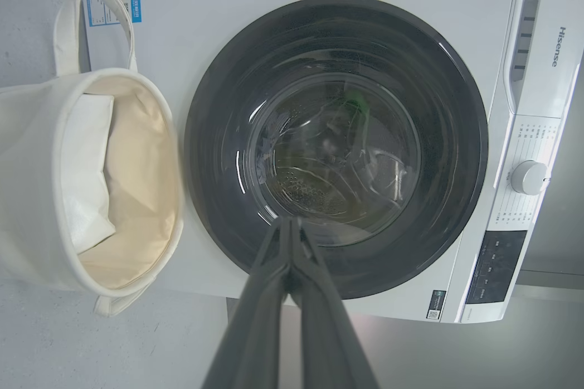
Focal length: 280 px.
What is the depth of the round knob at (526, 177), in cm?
46.1
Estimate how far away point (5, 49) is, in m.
0.375
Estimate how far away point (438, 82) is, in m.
0.395
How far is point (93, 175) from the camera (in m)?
0.379
